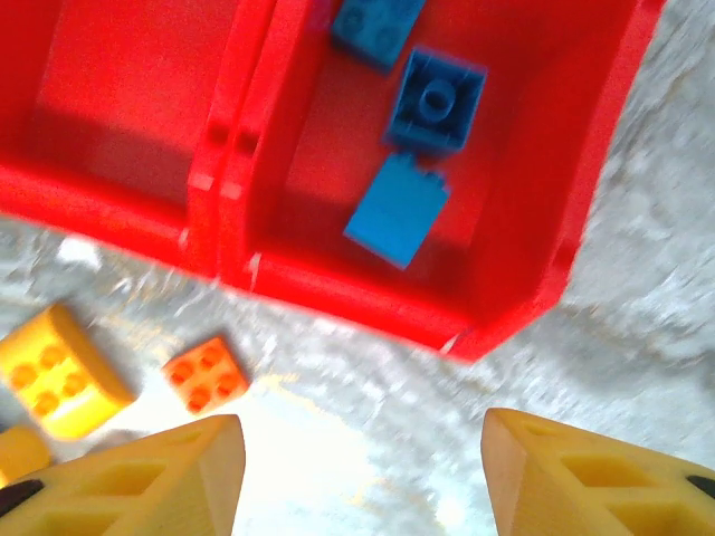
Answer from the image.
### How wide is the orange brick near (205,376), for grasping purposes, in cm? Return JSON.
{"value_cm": 3.2}

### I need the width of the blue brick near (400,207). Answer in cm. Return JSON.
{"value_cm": 3.1}

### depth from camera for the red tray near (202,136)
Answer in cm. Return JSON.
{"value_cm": 13.7}

